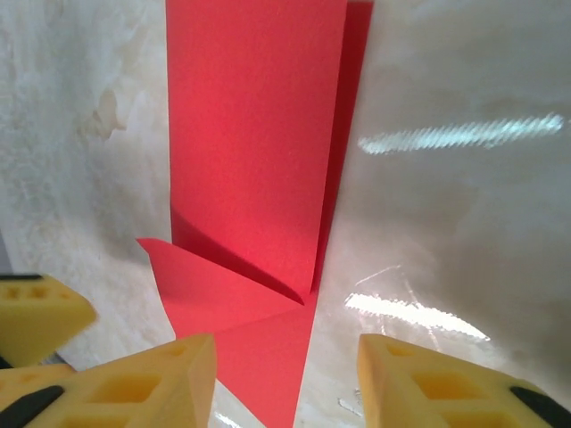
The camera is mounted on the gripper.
Q1. Compute the depth of the point at (263, 269) in camera coordinates.
A1. Looks like 14.9cm.

Q2. Estimate the distance between the camera and the point at (82, 260).
A2. About 31.4cm.

Q3. Along the viewing direction, how far away is the point at (558, 304)?
A3. Close to 8.2cm.

Q4. Could you figure out which of the point at (54, 311) and the point at (101, 150) is farther away?
A4. The point at (101, 150).

Q5. In this picture, how far from the camera is the point at (175, 274)?
A5. Its depth is about 20.1cm.

Q6. How far away from the viewer does the point at (288, 33) sit?
A6. Its depth is about 11.3cm.

Q7. Based on this photo, what's the distance between the point at (175, 274) and the point at (54, 311)?
A7. Straight line: 6.1cm.

